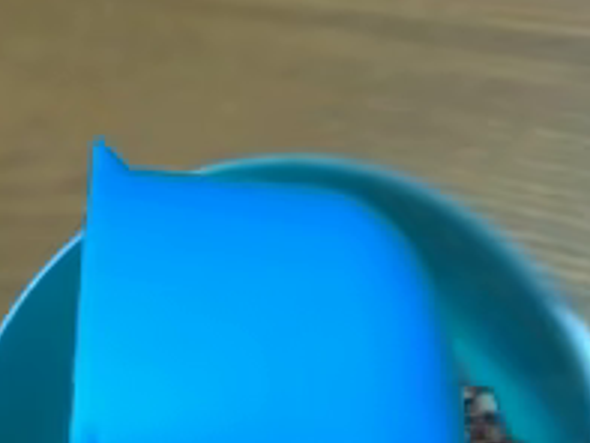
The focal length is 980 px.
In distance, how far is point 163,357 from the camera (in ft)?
0.347

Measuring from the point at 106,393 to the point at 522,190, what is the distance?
0.902ft

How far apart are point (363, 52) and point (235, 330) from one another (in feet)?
0.984

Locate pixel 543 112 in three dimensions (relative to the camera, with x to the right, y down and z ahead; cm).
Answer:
(8.5, -3.8, 36.8)

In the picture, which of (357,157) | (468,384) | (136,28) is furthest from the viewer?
(136,28)

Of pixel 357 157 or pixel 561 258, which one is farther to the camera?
pixel 357 157

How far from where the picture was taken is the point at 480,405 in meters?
0.281

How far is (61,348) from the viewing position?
0.937 ft

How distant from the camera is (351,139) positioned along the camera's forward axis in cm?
38.3

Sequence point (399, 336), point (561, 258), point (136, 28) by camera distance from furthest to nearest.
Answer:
point (136, 28) → point (561, 258) → point (399, 336)

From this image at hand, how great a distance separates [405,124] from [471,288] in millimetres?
124

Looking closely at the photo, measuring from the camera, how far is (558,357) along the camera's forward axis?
24.0 cm

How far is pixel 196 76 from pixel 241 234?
0.301 metres

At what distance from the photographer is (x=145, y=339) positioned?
106 millimetres

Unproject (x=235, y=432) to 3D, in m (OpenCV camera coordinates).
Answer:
(-0.007, 0.023, 0.105)

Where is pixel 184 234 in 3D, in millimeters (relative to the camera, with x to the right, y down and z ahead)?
(-14, 2, 120)

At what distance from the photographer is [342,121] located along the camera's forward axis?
1.271 ft

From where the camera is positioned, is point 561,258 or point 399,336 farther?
point 561,258

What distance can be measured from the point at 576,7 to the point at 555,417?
7.14 inches

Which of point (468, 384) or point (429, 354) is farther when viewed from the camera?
point (468, 384)

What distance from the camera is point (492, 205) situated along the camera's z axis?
358 mm

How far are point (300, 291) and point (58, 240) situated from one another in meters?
0.301

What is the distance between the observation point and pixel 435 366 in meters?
0.121
